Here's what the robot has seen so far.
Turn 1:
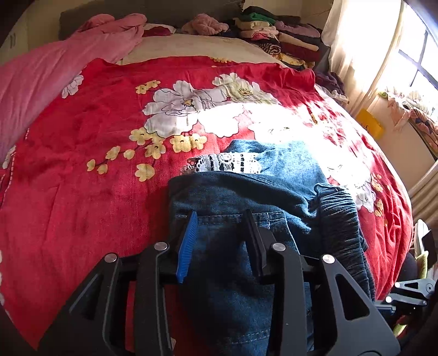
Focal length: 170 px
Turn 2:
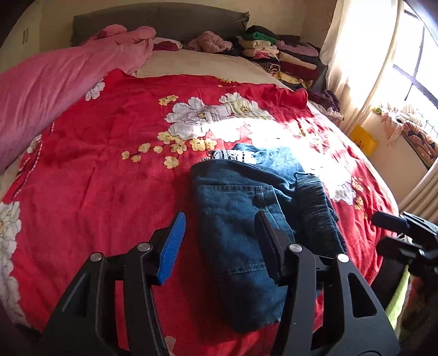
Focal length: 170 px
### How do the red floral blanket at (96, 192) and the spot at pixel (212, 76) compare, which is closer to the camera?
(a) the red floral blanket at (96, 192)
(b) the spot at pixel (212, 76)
a

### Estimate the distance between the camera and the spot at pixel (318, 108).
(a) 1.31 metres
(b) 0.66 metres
a

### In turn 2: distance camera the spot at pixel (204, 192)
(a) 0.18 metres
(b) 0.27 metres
a

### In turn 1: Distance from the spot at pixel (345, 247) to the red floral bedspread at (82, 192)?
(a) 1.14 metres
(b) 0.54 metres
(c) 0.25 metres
c

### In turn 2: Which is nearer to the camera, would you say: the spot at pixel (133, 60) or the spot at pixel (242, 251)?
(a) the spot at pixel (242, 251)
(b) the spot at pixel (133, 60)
a

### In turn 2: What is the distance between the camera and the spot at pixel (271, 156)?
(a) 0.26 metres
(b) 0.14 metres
a

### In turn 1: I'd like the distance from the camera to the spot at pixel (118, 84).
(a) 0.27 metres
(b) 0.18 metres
a

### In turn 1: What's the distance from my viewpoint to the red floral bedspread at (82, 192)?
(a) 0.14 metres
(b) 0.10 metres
a

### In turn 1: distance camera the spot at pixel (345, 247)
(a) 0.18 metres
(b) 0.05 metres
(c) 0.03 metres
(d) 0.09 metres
d

